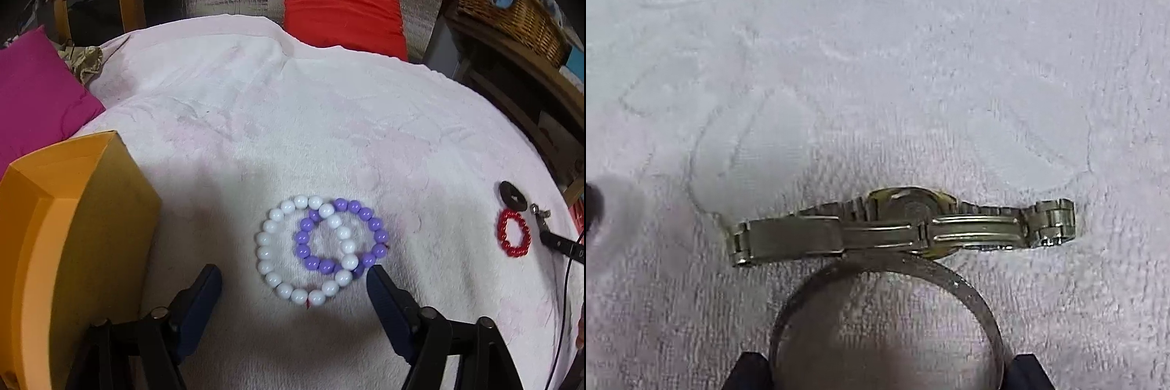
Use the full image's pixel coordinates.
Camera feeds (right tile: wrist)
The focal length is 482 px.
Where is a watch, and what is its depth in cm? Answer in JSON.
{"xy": [903, 225], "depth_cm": 13.8}
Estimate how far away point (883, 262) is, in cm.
13.6
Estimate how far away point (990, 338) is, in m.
0.123
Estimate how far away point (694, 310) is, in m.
0.132
